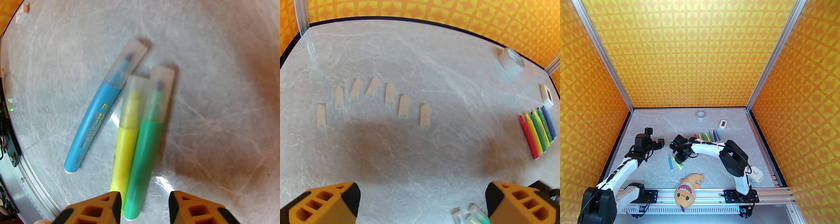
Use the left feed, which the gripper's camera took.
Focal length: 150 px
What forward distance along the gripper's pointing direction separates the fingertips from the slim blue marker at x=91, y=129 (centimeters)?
Around 3.9 cm

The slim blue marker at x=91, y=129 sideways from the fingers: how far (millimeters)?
Left: 41 mm

